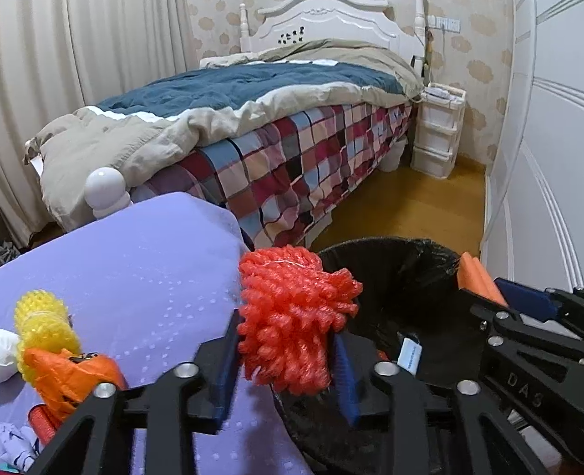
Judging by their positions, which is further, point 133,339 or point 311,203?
point 311,203

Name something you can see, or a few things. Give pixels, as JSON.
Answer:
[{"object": "red foam net", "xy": [291, 320]}]

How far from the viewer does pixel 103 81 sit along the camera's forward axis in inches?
55.28

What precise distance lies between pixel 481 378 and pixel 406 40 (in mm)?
2061

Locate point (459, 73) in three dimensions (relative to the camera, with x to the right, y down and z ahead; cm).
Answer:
(113.4, -111.8, 139.9)

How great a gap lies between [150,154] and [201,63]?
1802mm

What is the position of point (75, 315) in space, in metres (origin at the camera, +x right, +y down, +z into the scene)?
(-0.178, 0.063, 0.172)

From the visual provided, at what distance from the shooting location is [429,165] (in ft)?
5.240

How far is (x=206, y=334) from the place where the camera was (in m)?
0.160

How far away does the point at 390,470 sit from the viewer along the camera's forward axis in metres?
0.040

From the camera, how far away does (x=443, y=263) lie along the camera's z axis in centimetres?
30.7

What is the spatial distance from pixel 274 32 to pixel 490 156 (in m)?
1.967

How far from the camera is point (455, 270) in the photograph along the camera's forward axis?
0.294 metres

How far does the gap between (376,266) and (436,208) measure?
1235 millimetres

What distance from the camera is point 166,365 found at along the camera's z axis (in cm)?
14.3

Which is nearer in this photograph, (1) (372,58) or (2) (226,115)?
(2) (226,115)

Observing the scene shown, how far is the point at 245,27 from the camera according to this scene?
197.9 centimetres

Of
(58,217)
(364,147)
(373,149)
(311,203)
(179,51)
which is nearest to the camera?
(58,217)
